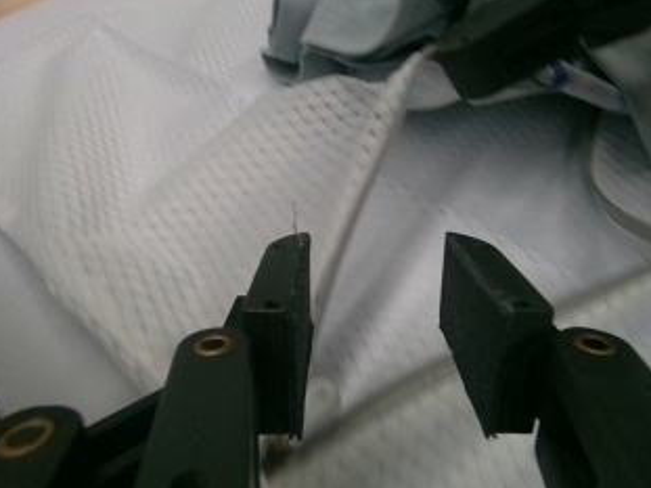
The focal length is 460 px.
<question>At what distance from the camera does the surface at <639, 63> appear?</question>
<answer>About 177 millimeters.</answer>
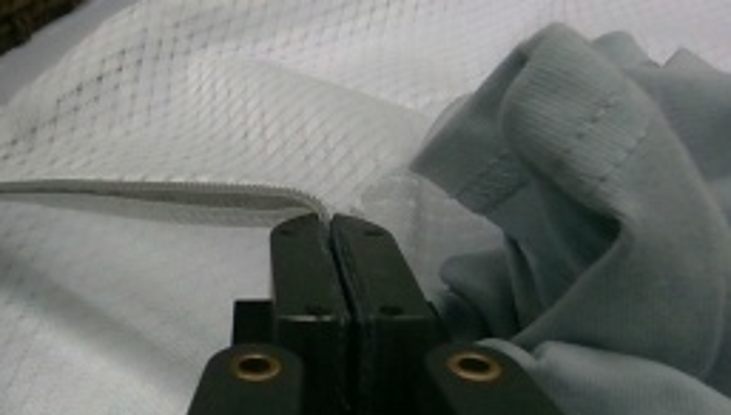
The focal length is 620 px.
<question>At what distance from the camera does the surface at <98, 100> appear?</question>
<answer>About 206 millimeters.</answer>
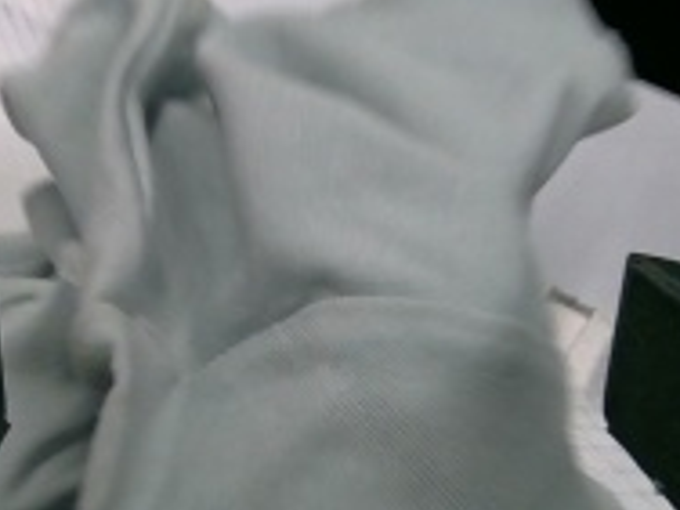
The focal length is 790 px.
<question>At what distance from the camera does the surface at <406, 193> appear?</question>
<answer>About 139 millimeters.</answer>
